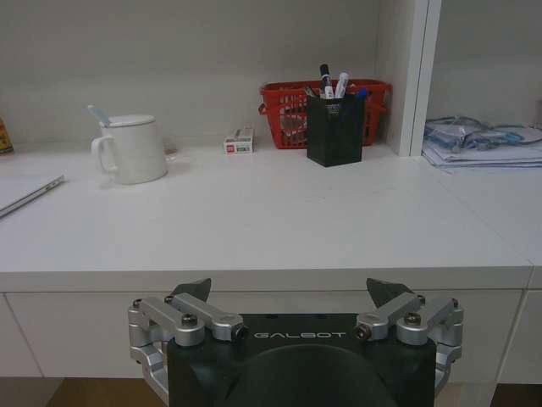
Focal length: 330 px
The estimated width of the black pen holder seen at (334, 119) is 92 mm.
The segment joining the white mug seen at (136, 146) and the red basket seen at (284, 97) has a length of 272 mm.
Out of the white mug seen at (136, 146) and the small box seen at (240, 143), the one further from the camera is the small box.
